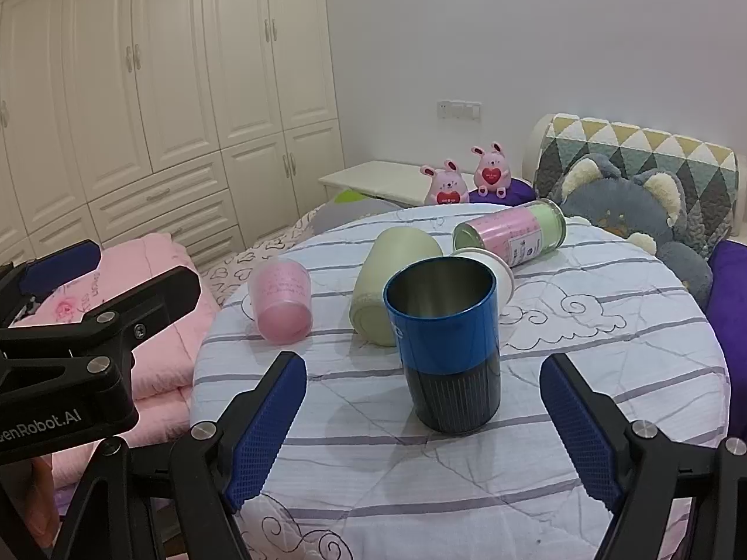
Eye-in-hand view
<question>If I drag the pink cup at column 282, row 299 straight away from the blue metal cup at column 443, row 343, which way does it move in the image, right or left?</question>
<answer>left</answer>
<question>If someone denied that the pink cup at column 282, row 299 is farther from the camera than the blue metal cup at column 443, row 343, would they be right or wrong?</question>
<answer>wrong</answer>
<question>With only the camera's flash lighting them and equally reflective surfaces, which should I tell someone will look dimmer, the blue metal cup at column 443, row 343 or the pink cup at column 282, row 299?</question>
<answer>the pink cup</answer>
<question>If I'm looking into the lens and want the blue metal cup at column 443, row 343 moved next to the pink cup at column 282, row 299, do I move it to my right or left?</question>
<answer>right</answer>
